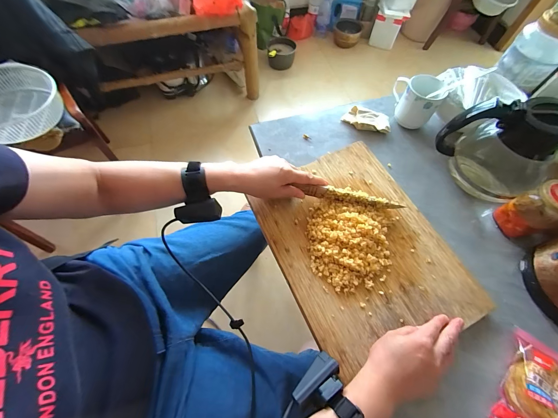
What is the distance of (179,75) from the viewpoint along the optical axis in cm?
124.7

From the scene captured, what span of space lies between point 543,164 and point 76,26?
1.472 m

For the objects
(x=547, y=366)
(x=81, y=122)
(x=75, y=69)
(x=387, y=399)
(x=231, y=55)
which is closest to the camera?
(x=387, y=399)

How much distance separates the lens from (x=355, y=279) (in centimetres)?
40.1

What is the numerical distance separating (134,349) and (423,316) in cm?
42.1

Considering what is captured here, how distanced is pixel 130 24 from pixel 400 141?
111.6cm

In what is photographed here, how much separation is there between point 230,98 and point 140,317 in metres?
1.410

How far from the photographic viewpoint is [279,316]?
38.14 inches

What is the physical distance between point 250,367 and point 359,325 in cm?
22.9

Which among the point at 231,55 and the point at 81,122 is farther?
the point at 231,55

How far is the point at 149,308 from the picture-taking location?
41.4 cm

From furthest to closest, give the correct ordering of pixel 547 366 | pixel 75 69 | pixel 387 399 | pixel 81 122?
pixel 75 69, pixel 81 122, pixel 547 366, pixel 387 399

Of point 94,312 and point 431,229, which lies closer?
point 94,312

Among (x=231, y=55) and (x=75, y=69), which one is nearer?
(x=75, y=69)

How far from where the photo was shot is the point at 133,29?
100.0cm

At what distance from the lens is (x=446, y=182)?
0.531 meters

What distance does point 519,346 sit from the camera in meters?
0.374

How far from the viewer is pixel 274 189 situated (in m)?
0.410

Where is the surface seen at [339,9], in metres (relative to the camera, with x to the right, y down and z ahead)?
(0.401, -1.329, 1.672)

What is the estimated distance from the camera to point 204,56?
5.017ft

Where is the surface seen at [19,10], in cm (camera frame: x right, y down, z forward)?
(-76.5, -58.8, 74.1)

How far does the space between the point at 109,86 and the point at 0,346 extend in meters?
1.277

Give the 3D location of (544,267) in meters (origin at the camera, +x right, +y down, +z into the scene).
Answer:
(0.417, 0.093, 0.395)
